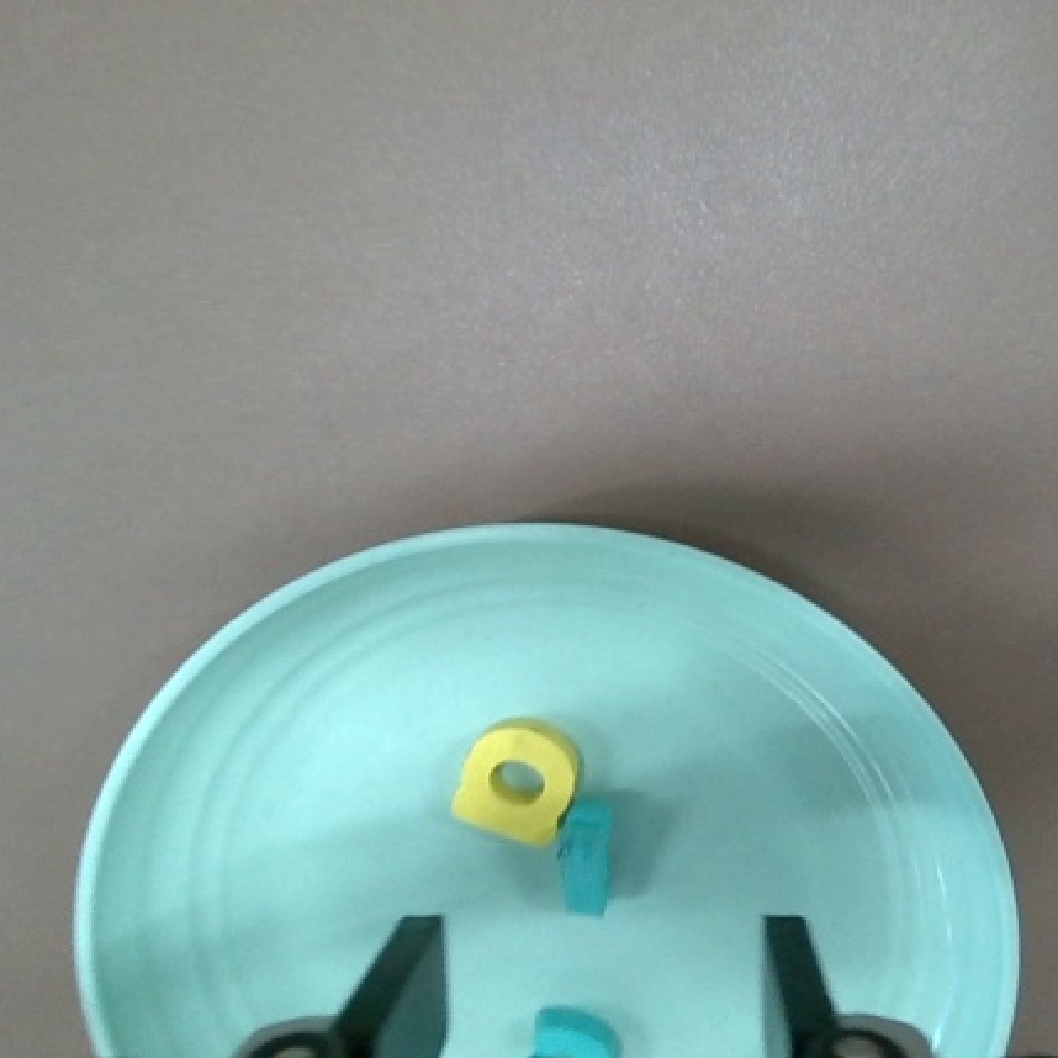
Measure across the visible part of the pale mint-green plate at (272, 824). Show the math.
Physical size ≈ 18.5 cm
Edge pixels: (85, 854), (1002, 854)
Size in the image = 1002 - 85 = 917 px
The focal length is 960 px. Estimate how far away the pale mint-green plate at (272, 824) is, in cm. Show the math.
Distance from the camera = focal length * physical size / size in the image = 960 * 18.5 / 917 = 19.4 cm
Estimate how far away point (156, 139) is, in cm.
18.6
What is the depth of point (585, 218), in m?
0.189
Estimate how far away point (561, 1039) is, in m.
0.219
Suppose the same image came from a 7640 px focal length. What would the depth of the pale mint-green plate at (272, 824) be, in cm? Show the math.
Distance from the camera = focal length * physical size / size in the image = 7640 * 18.5 / 917 = 154.1 cm
